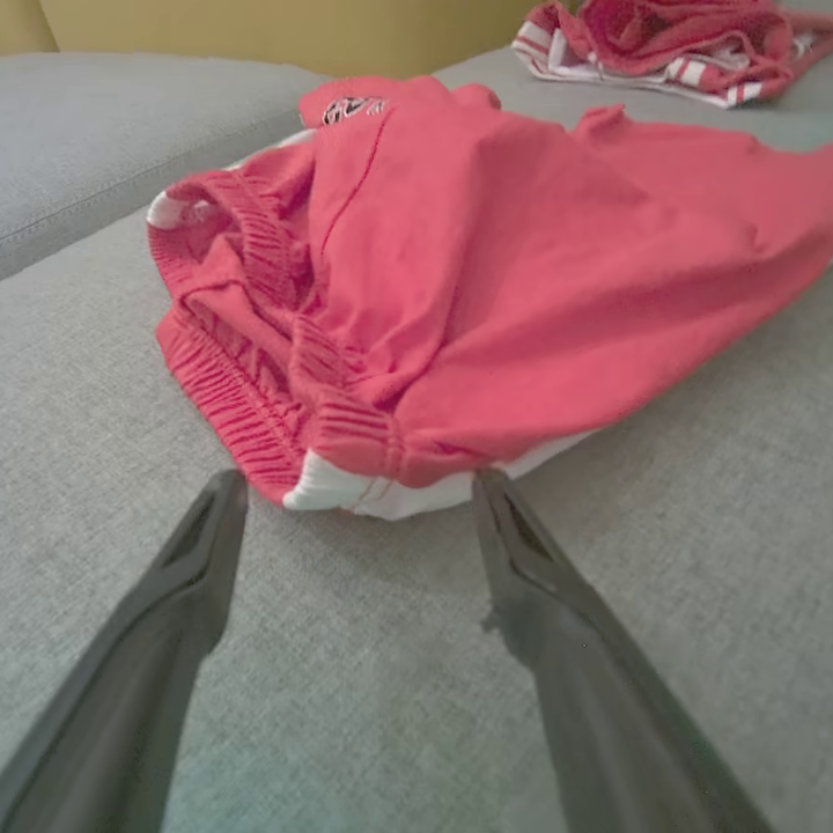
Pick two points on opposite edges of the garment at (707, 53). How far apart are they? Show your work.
Real size ≈ 19.5 cm
Opposite edges: (517, 53), (827, 53)
Apparent size = 827 - 517 = 310 px
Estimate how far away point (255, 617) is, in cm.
12.6
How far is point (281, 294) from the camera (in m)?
0.172
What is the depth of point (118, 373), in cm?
19.6
